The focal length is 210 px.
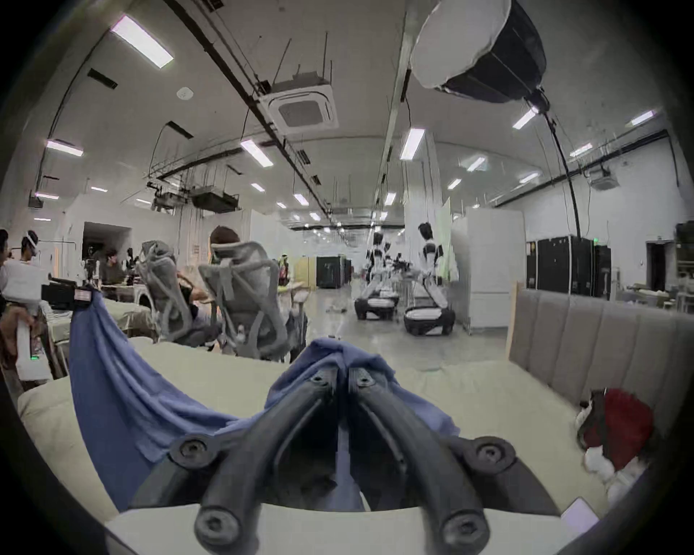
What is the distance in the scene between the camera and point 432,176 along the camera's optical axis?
5228mm

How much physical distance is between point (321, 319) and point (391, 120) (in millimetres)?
4396

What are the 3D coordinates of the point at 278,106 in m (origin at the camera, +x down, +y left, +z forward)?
(-2.433, 0.978, 2.154)

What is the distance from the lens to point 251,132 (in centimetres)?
431.0

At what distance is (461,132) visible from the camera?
178.40 inches

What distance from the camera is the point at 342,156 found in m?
6.283

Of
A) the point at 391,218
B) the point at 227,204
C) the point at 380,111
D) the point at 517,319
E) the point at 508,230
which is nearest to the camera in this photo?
the point at 517,319

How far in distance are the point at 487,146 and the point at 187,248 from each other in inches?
426.29

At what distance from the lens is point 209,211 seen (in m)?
6.124

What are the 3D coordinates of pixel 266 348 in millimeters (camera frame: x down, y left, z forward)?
(411, 470, 1090)

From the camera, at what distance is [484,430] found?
37.9cm

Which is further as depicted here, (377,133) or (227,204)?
(227,204)

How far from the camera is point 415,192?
541.7 centimetres

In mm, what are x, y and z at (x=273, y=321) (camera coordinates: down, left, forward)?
(242, 412, 1085)

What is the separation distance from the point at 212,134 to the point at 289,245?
5.287m

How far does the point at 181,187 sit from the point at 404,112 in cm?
735.6

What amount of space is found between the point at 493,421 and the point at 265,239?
7.793 metres

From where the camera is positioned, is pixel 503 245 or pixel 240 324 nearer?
pixel 240 324

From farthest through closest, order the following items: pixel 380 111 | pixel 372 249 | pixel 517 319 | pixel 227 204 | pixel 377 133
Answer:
pixel 227 204
pixel 377 133
pixel 380 111
pixel 372 249
pixel 517 319

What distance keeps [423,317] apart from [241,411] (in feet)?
7.952

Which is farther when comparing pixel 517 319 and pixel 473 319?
pixel 473 319

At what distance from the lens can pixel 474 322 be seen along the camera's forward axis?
8.306ft

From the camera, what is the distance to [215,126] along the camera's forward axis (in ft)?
12.573
